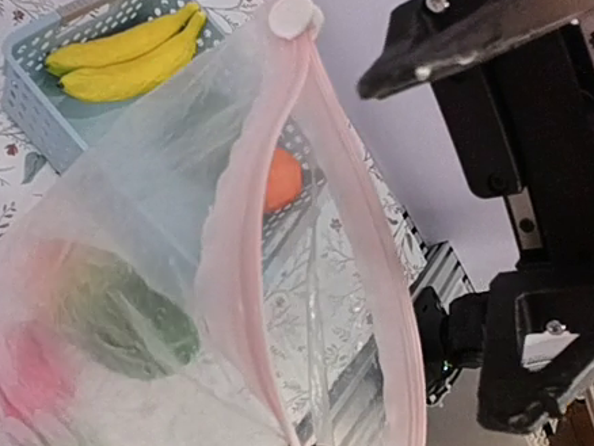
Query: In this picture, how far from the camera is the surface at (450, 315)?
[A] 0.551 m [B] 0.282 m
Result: [A]
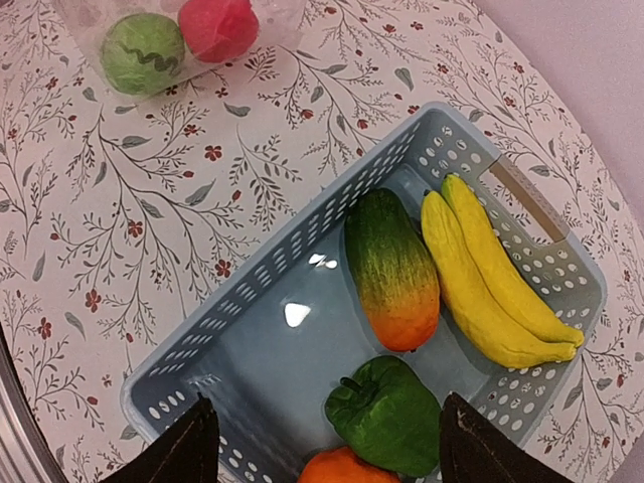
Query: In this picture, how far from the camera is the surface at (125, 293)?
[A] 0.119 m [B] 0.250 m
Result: [B]
